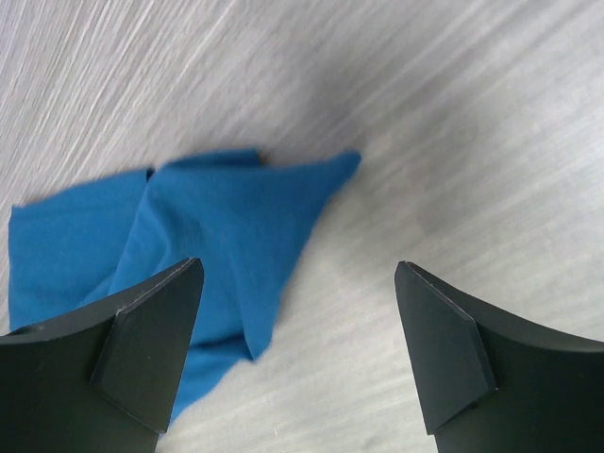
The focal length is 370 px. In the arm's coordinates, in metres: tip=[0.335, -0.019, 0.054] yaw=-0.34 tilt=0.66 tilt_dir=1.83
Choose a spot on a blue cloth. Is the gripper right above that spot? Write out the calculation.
Blue cloth: pixel (225, 209)
Going straight down, the gripper lands at: (329, 238)
Offset right in the image ~ -0.044 m
Offset up in the image ~ 0.015 m
Image right, in the arm's axes = (cos(yaw), sin(yaw)) = (cos(-0.34), sin(-0.34)) = (0.943, -0.333)
Image up, in the arm's axes = (-sin(yaw), cos(yaw)) = (0.333, 0.943)
Move = offset right * image right + offset up * image up = -0.044 * (0.943, -0.333) + 0.015 * (0.333, 0.943) = (-0.036, 0.029) m
Target = tip + move = (0.335, -0.019) + (-0.036, 0.029) = (0.299, 0.010) m
Distance to move = sqrt((-0.036)**2 + 0.029**2) = 0.046 m
Lined up (within 0.02 m)? 0.046 >= 0.02, so no
